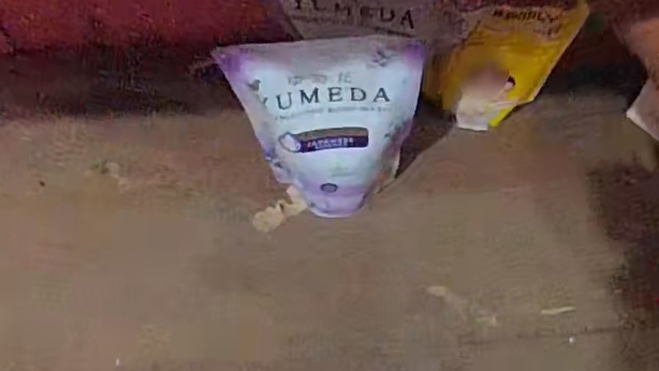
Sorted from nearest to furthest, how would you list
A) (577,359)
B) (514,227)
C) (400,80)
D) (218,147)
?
(400,80)
(577,359)
(514,227)
(218,147)

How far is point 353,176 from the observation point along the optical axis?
1.674 ft

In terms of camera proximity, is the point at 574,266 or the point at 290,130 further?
the point at 574,266

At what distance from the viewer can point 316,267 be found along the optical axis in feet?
1.772

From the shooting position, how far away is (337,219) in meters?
0.550

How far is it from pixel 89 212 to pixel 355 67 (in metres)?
0.310

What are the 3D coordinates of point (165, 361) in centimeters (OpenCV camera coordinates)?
(-13.7, 14.8, 51.8)

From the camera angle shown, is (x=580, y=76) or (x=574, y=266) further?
(x=580, y=76)

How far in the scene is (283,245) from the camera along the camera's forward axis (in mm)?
552

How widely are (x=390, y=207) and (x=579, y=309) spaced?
0.176 metres

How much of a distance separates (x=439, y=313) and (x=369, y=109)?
179 millimetres

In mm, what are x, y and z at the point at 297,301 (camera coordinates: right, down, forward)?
(-27, 100, 532)

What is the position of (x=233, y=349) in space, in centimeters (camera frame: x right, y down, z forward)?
(-8.1, 13.7, 52.0)

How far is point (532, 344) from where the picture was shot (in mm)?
489

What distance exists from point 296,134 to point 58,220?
0.268 metres

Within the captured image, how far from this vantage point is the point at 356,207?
547 mm

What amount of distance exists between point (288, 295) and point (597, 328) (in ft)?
0.824

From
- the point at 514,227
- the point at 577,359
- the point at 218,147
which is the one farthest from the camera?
the point at 218,147

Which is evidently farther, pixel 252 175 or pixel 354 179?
pixel 252 175

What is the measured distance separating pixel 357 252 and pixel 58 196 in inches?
11.36

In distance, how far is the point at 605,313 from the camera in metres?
0.490

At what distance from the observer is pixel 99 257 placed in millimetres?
570

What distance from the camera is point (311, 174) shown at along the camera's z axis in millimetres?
504
